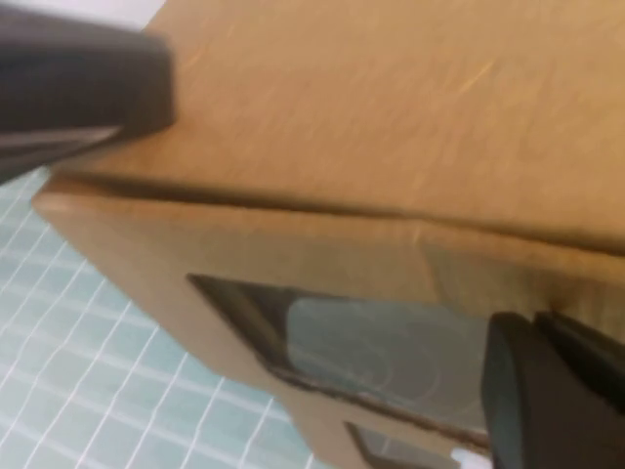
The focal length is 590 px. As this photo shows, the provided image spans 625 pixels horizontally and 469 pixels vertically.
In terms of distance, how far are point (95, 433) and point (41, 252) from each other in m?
0.265

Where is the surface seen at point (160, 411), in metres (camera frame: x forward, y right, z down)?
(0.478, -0.116, 0.138)

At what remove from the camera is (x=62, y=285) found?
24.50 inches

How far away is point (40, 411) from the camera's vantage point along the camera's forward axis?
0.528m

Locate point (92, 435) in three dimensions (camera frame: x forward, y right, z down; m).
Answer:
(0.490, -0.175, 0.160)

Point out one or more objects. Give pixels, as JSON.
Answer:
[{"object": "window", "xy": [391, 342]}]

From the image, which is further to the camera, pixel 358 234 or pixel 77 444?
pixel 77 444

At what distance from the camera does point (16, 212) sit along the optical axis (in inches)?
29.41

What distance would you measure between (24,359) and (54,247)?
0.468 ft

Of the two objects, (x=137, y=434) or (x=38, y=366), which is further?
(x=38, y=366)

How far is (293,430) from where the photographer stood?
0.428m

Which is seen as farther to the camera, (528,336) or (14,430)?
(14,430)

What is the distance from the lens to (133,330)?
0.544m

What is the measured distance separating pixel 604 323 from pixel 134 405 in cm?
44.7

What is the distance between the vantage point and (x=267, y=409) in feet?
1.460

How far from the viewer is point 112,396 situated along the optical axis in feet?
1.661

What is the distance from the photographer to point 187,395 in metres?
0.477

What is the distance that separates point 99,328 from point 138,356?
0.211ft
